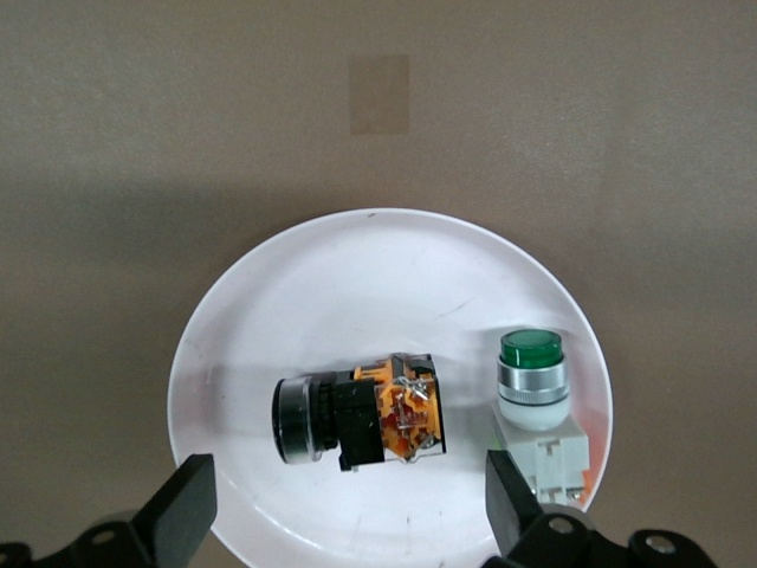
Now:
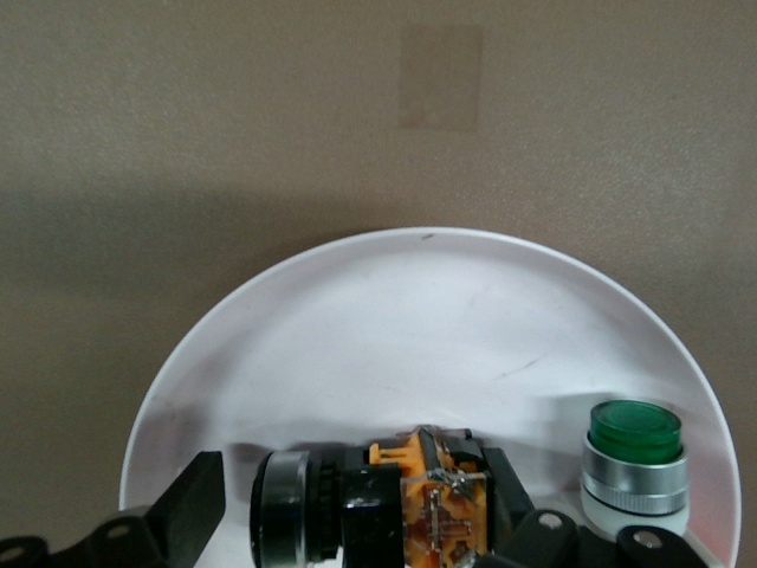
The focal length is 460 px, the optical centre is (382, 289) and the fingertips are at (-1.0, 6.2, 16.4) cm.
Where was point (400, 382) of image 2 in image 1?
[365, 325]
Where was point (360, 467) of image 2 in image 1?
[347, 382]
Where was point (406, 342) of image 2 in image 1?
[368, 294]
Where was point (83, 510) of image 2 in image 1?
[139, 428]
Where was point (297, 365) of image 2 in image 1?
[289, 314]
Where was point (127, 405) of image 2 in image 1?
[165, 351]
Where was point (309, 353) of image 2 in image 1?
[297, 305]
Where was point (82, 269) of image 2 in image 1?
[126, 252]
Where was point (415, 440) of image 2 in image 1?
[389, 363]
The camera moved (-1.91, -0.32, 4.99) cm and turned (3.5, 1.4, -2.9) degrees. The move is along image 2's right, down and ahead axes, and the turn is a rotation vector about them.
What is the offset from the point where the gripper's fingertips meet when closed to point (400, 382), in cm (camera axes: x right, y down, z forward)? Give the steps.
Same point in image 1: (365, 325)
Lens distortion: small
With the camera's turn undone = (365, 325) rotated by (-3.5, -1.4, 2.9) degrees = (351, 352)
Parallax in x = 351 - 400 = -49 px
Pixels from centre = 351 - 382 = -31 px
Depth = (focal length × move right - pixels from centre × move ahead) / parallax = (460 × (-1.91) - (-31) × 4.99) / (-49) = (-878.6 - (-154.69)) / (-49) = -723.91 / (-49) = 14.8 cm
Right of the camera = (x - centre x) × depth / focal length = (400 - 382) × 14.8 / 460 = 0.6 cm
Down from the camera = (y - centre y) × depth / focal length = (382 - 289) × 14.8 / 460 = 3.0 cm
Offset = (right, down, depth) - fingertips = (0.6, 3.0, 14.8) - (-1.0, 6.2, 16.4) = (1.6, -3.2, -1.6) cm
Between the fingers? no
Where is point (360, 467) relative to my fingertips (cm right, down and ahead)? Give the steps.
Same point in image 1: (347, 382)
Lens distortion: small
With the camera's turn undone = (347, 382) rotated by (-3.5, -1.4, 2.9) degrees = (330, 410)
Parallax in y = 410 - 467 = -57 px
Pixels from centre = 410 - 289 = 121 px
Depth = (focal length × move down - pixels from centre × move ahead) / parallax = (460 × (-0.32) - 121 × 4.99) / (-57) = (-147.2 - 603.79) / (-57) = -750.99 / (-57) = 13.2 cm
Right of the camera = (x - centre x) × depth / focal length = (360 - 382) × 13.2 / 460 = -0.6 cm
Down from the camera = (y - centre y) × depth / focal length = (467 - 289) × 13.2 / 460 = 5.1 cm
Offset = (right, down, depth) - fingertips = (-0.6, 5.1, 13.2) - (-1.0, 6.2, 16.4) = (0.4, -1.1, -3.2) cm
Between the fingers? maybe
